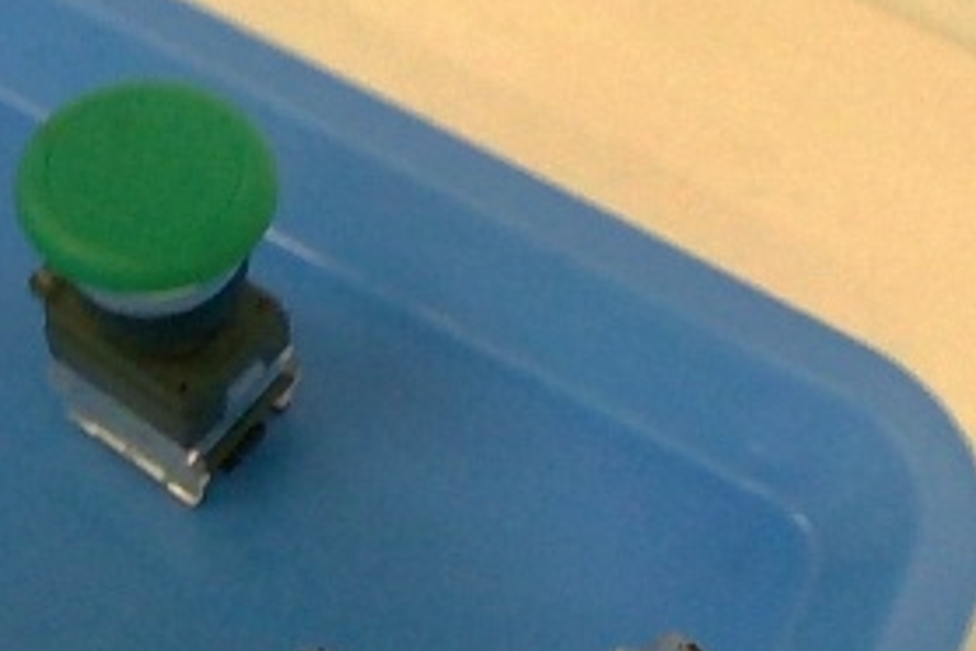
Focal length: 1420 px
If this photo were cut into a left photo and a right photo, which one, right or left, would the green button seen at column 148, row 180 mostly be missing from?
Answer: right
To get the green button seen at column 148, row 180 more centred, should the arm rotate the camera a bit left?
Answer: yes
